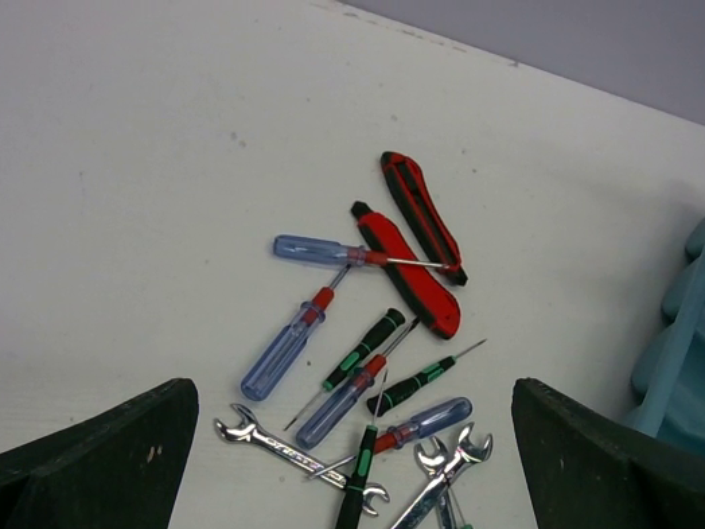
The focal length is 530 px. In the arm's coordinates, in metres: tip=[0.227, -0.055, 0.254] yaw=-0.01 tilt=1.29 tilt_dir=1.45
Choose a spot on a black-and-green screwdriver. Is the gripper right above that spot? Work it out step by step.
Black-and-green screwdriver: pixel (404, 389)
Going straight down, the gripper lands at: (236, 484)
Gap right in the picture ≈ 0.132 m
Gap up in the picture ≈ 0.080 m
Picture right, in the arm's axes = (cos(yaw), sin(yaw)) = (cos(-0.01), sin(-0.01)) = (1.000, -0.010)
Picture up, in the arm's axes = (-sin(yaw), cos(yaw)) = (0.010, 1.000)
Move = gap right × picture right + gap up × picture up = 0.132 × (1.000, -0.010) + 0.080 × (0.010, 1.000) = (0.133, 0.079) m
Goal = tip + move = (0.227, -0.055) + (0.133, 0.079) = (0.360, 0.024) m
Distance to move = √(0.133² + 0.079²) = 0.155 m
Lined up (within 0.02 m)? 0.155 ≥ 0.02, so no
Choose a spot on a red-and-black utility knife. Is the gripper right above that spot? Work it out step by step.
Red-and-black utility knife: pixel (404, 178)
Going straight down, the gripper lands at: (236, 484)
Gap right in the picture ≈ 0.136 m
Gap up in the picture ≈ 0.298 m
Picture right, in the arm's axes = (cos(yaw), sin(yaw)) = (cos(-0.01), sin(-0.01)) = (1.000, -0.010)
Picture up, in the arm's axes = (-sin(yaw), cos(yaw)) = (0.010, 1.000)
Move = gap right × picture right + gap up × picture up = 0.136 × (1.000, -0.010) + 0.298 × (0.010, 1.000) = (0.139, 0.297) m
Goal = tip + move = (0.227, -0.055) + (0.139, 0.297) = (0.366, 0.242) m
Distance to move = √(0.139² + 0.297²) = 0.328 m
Lined up (within 0.02 m)? 0.328 ≥ 0.02, so no
